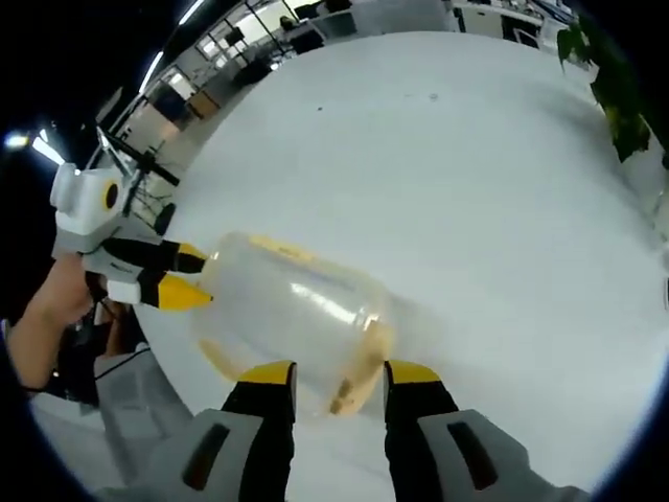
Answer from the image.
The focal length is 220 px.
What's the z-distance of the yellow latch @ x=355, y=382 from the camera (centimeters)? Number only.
11.5
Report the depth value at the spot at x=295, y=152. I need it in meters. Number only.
0.324
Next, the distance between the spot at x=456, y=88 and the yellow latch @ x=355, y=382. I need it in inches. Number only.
16.9
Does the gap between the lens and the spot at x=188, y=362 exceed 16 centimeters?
yes
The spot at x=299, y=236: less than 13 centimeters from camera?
no
